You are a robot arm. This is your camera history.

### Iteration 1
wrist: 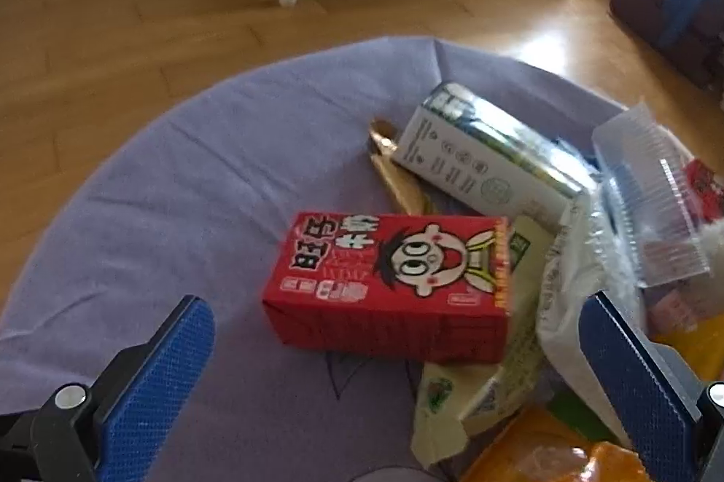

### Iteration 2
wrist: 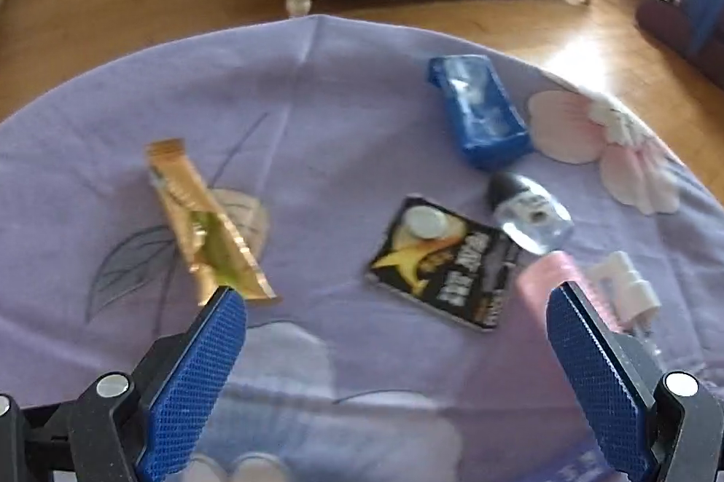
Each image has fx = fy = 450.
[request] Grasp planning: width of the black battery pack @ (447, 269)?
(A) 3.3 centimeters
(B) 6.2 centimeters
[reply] (B) 6.2 centimeters
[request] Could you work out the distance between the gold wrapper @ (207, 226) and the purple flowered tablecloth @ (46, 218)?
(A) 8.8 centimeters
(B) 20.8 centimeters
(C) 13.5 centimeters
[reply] (A) 8.8 centimeters
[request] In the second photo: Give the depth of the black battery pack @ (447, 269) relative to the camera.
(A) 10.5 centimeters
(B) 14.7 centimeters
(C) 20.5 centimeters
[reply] (C) 20.5 centimeters
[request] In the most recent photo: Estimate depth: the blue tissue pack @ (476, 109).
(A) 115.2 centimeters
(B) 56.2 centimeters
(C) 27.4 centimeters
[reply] (C) 27.4 centimeters
